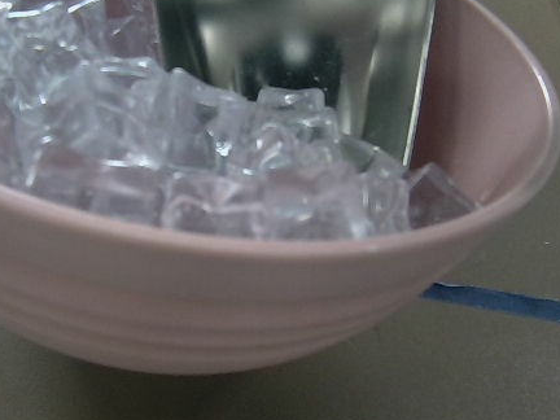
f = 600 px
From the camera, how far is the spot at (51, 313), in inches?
The camera is separated from the spot at (51, 313) by 4.5 inches.
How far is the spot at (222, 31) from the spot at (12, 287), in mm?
As the crow flies, the spot at (222, 31) to the spot at (12, 287) is 112 millimeters.
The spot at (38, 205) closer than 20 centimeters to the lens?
Yes
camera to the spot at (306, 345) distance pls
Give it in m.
The z-distance from the camera to the spot at (306, 345) is 0.133 meters.
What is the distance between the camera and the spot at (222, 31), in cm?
Seen from the camera, the spot at (222, 31) lies at a depth of 19.2 centimeters.
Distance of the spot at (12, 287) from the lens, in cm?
The estimated depth of the spot at (12, 287) from the camera is 11.2 centimeters.
